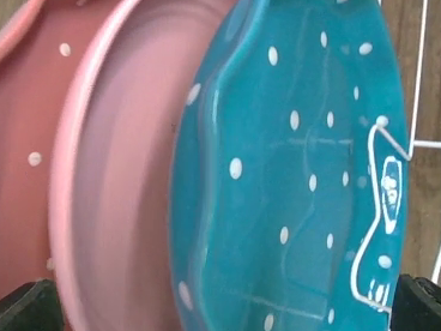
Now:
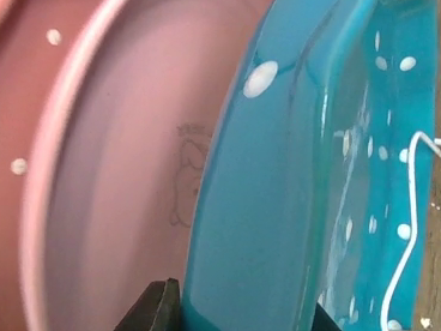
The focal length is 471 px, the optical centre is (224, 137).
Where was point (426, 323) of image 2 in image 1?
hidden
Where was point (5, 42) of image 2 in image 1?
[27, 52]
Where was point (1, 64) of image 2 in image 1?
[24, 70]
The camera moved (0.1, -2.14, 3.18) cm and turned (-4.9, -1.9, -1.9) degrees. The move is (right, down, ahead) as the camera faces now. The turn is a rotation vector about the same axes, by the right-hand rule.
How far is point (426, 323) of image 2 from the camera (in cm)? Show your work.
Match in image 1: hidden, so can't triangulate
Depth by eye ≈ 24.6 cm
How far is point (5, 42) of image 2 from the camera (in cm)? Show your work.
Match in image 1: (27, 52)
Lens distortion: small
With the camera's turn undone = (27, 52) rotated by (4.9, 1.9, 1.9) degrees = (45, 5)
Disparity in x = 45 − 5 = 40 px
Pixels from centre = 45 − 224 = -179 px
Depth = (focal length × move right − pixels from centre × move ahead) ÷ disparity = (471 × 0.1 − (-179) × 3.18) ÷ 40 = (47.1 − (-569.22)) ÷ 40 = 616.32 ÷ 40 = 15.4 cm
